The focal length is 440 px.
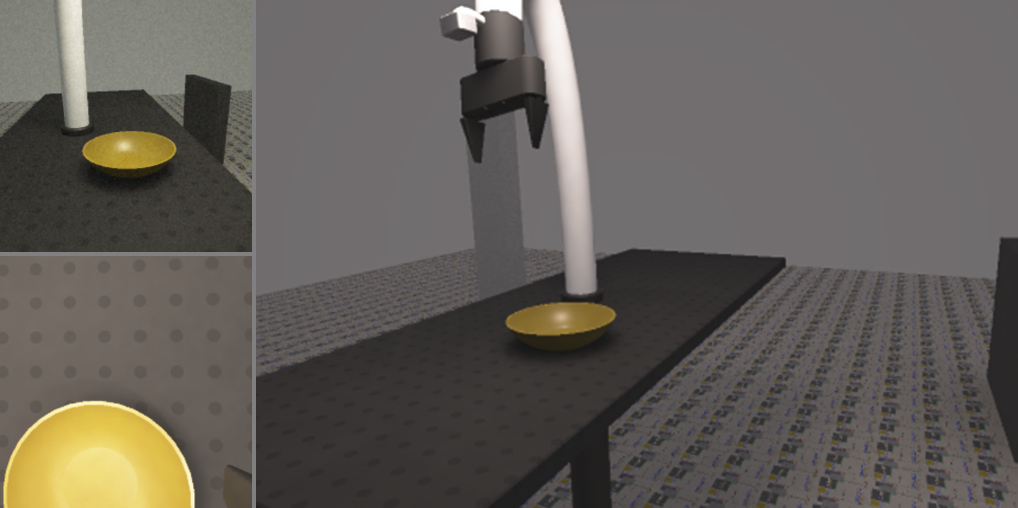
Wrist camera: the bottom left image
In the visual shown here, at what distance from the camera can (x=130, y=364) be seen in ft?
1.479

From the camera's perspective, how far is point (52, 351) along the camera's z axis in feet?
1.484

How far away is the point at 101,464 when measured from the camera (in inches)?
17.86

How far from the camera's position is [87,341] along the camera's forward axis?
451 mm

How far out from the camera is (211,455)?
454mm

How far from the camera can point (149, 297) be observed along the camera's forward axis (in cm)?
44.6

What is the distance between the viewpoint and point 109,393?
1.487 feet

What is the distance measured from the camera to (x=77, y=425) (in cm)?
44.0

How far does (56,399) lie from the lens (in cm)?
45.5
